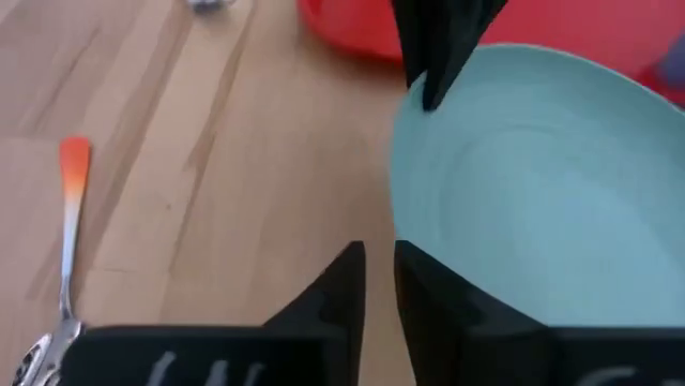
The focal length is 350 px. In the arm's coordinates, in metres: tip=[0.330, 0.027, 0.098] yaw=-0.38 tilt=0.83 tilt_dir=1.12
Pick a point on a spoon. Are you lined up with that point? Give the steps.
Spoon: pixel (29, 370)
Going straight down, the gripper lands at: (346, 309)
Offset right in the image ≈ -0.159 m
Offset up in the image ≈ -0.033 m
Image right, in the arm's axes = (cos(yaw), sin(yaw)) = (cos(-0.38), sin(-0.38)) = (0.929, -0.371)
Image up, in the arm's axes = (-sin(yaw), cos(yaw)) = (0.371, 0.929)
Move = offset right × image right + offset up × image up = -0.159 × (0.929, -0.371) + (-0.033) × (0.371, 0.929) = (-0.160, 0.028) m
Goal = tip + move = (0.330, 0.027) + (-0.160, 0.028) = (0.170, 0.055) m
Length of the move = √((-0.160)² + 0.028²) = 0.162 m
Lined up (within 0.02 m)? 0.162 ≥ 0.02, so no
